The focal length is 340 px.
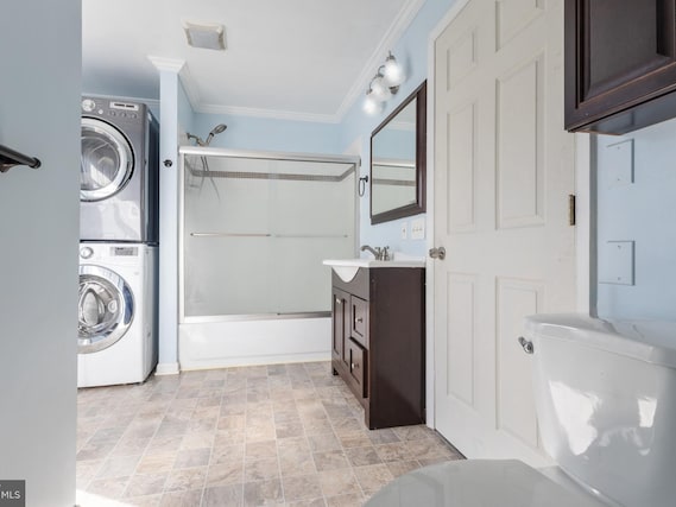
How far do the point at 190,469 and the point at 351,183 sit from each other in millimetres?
2532

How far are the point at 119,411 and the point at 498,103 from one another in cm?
256

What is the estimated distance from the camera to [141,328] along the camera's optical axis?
2.40 meters

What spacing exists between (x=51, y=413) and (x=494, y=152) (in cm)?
179

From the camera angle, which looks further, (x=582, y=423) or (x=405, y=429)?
(x=405, y=429)

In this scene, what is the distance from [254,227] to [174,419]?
5.68ft

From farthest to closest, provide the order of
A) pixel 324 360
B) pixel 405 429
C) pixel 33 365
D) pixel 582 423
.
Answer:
pixel 324 360
pixel 405 429
pixel 33 365
pixel 582 423

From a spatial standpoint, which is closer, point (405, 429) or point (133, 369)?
point (405, 429)

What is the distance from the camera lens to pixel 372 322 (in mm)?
1773

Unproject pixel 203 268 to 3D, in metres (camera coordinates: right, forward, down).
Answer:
(-1.19, 2.95, 0.14)

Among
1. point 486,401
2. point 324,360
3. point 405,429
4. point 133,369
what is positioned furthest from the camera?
point 324,360

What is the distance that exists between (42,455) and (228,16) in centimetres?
238

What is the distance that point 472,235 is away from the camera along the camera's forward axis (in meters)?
1.53

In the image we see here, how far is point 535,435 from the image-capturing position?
3.91 feet

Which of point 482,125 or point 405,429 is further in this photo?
point 405,429

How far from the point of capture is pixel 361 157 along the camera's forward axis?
3.05m

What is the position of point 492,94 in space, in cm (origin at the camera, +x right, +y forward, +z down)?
(63, 142, -65)

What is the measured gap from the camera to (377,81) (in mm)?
2338

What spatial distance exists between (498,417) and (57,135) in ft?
6.07

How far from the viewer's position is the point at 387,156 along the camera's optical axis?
249cm

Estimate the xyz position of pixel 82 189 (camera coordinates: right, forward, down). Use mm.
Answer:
(-1823, 2341, -458)

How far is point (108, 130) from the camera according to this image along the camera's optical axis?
7.81 feet

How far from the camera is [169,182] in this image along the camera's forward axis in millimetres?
2660
